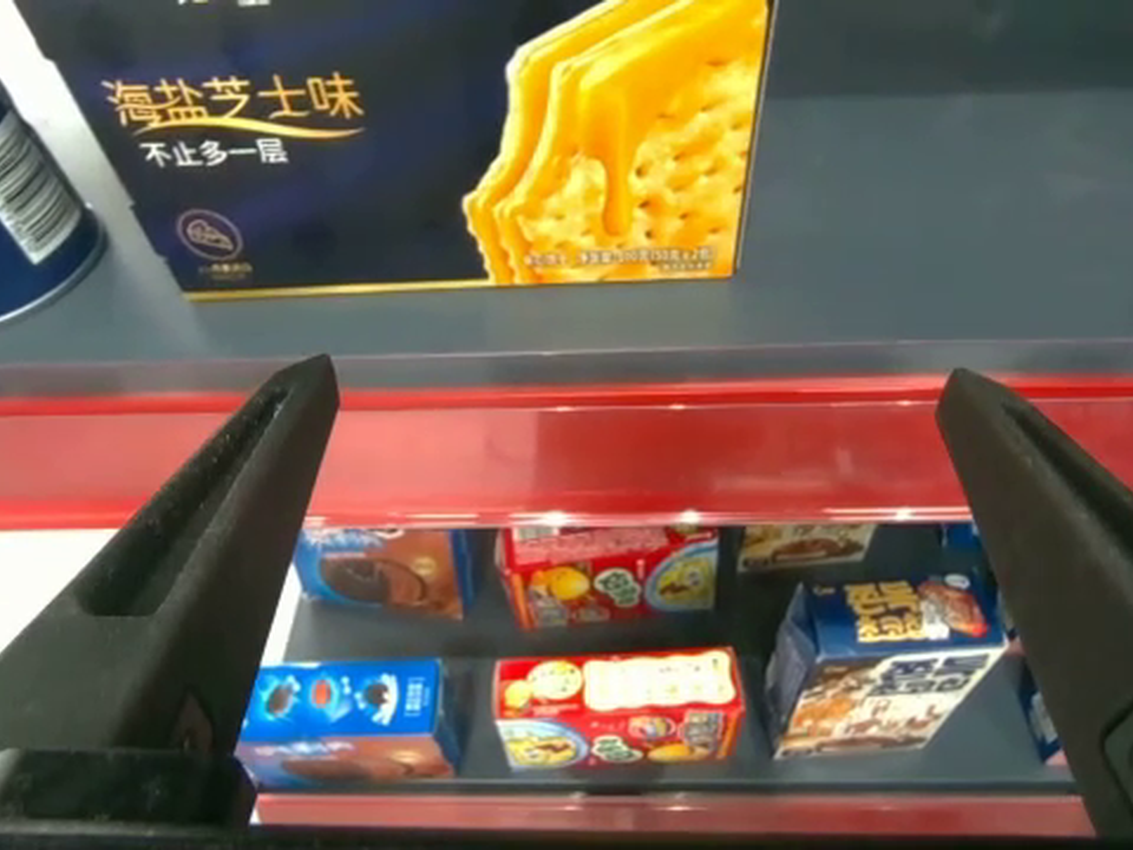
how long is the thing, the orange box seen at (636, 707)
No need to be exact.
15 centimeters.
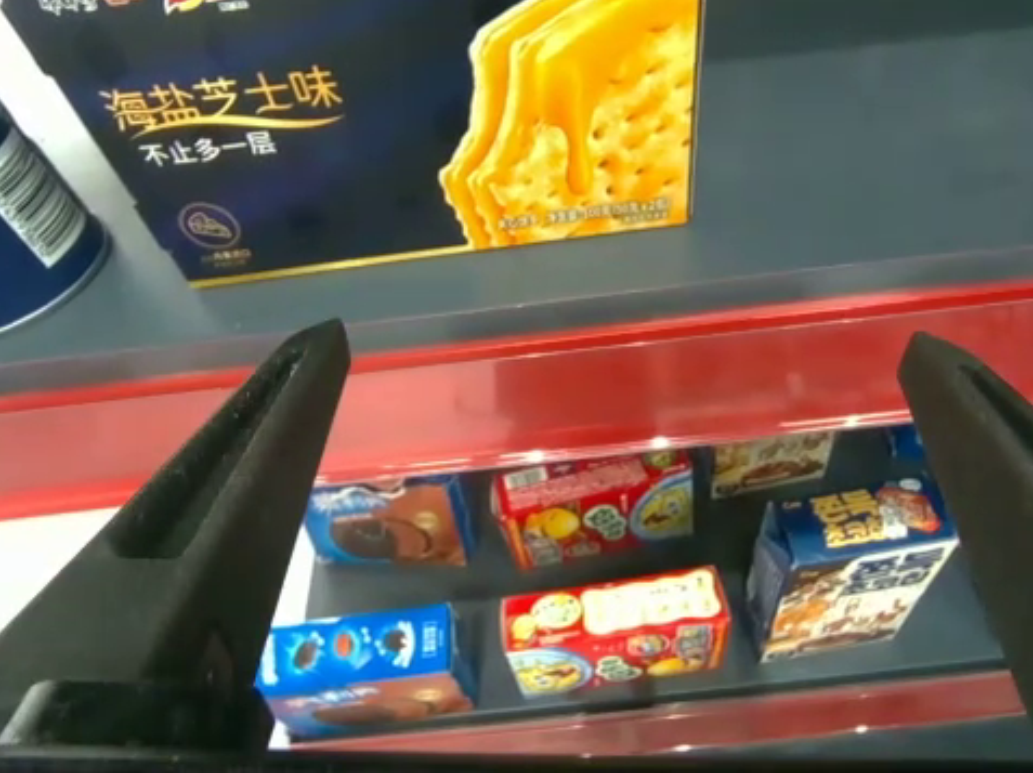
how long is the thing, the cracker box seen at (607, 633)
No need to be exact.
14 centimeters.
